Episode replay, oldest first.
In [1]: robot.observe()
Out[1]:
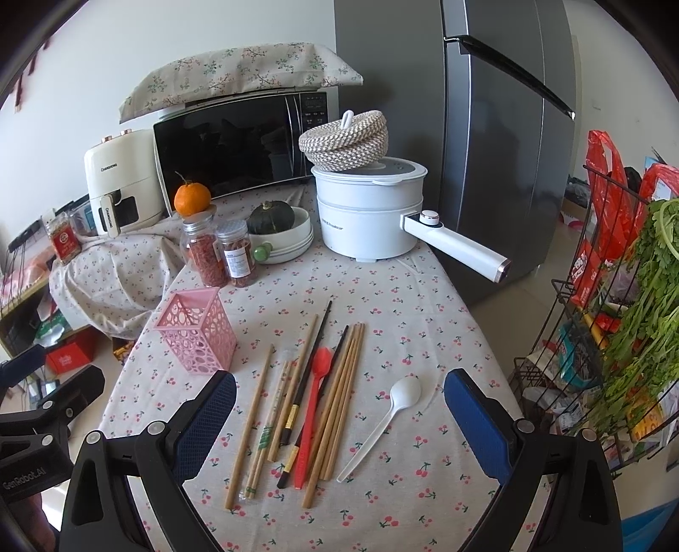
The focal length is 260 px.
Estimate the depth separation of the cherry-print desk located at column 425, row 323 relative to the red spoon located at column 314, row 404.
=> Around 0.109 m, I think.
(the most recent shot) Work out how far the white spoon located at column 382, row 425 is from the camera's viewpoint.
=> 0.268 m, roughly.
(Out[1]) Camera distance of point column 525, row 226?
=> I'd estimate 0.736 m.
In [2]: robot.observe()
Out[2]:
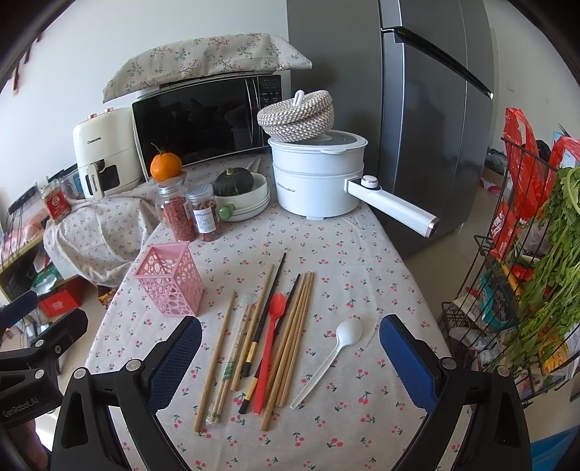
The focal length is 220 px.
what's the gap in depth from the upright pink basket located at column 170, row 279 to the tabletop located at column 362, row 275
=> The gap is 0.113 m.
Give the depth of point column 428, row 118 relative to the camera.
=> About 0.458 m from the camera.
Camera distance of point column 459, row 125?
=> Depth: 0.537 m.
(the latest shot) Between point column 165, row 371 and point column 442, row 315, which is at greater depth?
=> It would be point column 442, row 315.
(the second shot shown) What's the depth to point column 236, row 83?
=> The depth is 0.484 m.
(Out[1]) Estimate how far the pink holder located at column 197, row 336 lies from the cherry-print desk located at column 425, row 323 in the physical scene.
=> I'd say 0.322 m.
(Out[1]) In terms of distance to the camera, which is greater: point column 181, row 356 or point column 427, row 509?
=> My answer is point column 181, row 356.
